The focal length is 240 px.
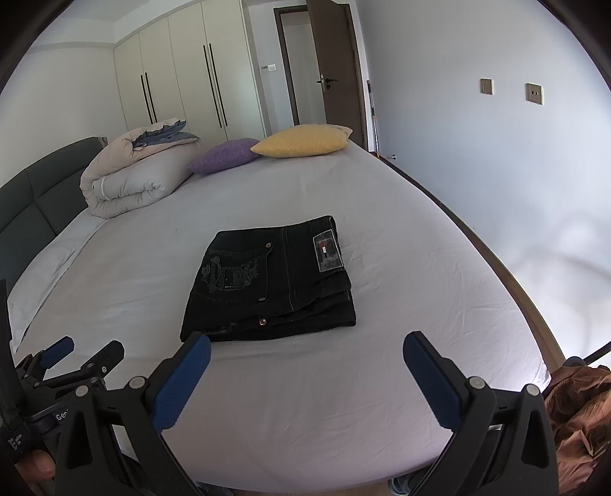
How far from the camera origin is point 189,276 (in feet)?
1.50

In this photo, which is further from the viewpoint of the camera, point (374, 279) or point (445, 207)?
point (445, 207)

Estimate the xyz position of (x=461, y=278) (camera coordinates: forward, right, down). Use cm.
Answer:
(32.8, 26.2, 2.3)

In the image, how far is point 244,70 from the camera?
1.98m

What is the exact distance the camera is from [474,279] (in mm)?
319

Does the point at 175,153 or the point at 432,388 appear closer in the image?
the point at 432,388

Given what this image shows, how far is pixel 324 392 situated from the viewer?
9.45 inches

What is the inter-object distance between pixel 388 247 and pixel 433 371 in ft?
1.18

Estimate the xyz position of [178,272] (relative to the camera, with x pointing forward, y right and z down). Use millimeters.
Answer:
(472, -279, 19)

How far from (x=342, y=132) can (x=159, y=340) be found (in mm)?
1096

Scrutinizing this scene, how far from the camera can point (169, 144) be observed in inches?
39.79

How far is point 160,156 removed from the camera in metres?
0.94

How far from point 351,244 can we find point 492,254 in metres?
1.37

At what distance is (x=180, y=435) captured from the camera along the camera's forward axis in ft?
0.67

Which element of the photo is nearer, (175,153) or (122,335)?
(122,335)

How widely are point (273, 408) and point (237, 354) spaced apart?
9.4 cm

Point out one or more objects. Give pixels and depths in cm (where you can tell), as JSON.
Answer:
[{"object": "folded black denim pants", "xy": [269, 284], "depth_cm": 35.3}, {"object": "crumpled brown cloth", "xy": [581, 412]}, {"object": "open brown door", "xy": [334, 71]}]

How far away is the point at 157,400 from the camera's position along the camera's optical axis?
0.06 meters
